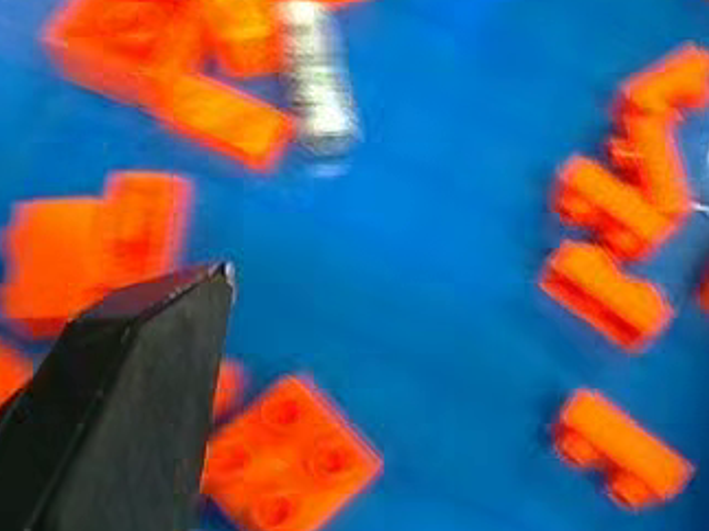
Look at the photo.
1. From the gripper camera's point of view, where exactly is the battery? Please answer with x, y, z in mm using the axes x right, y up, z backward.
(-37, 51, -234)
